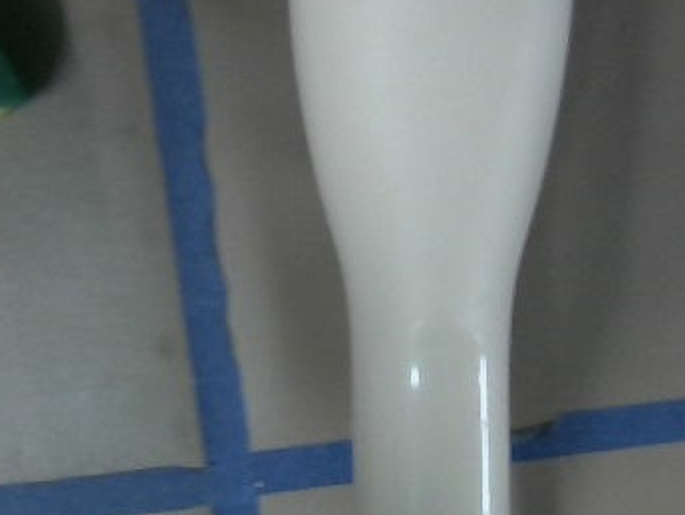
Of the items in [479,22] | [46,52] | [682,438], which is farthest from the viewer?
[682,438]

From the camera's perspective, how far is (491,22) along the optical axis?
124mm

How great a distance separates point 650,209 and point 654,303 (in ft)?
0.065

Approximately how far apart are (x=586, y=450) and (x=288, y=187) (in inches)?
3.37

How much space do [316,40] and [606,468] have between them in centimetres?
11.9

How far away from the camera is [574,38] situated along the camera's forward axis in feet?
0.597

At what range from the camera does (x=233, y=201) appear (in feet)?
0.594

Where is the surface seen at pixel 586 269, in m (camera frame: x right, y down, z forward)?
(0.051, 0.002, 0.190)

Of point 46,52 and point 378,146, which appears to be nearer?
point 378,146

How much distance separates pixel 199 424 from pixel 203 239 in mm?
38

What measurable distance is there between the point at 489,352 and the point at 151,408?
83mm

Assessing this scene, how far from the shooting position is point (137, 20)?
0.572 ft

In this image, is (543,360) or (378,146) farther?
(543,360)

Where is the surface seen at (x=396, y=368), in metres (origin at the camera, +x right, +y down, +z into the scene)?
(0.008, 0.016, 0.130)

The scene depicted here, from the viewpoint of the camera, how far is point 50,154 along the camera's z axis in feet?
0.579

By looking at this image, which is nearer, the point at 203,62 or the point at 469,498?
the point at 469,498

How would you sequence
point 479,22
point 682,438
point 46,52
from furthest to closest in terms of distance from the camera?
point 682,438 > point 46,52 > point 479,22

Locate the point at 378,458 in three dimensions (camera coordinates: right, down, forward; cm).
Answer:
(0.5, 2.9, 13.1)

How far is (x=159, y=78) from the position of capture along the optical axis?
176 mm

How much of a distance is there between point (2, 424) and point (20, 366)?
0.013 metres

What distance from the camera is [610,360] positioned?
0.193m

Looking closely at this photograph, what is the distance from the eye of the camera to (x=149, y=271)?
0.182m

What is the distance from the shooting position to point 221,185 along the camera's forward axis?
0.591ft
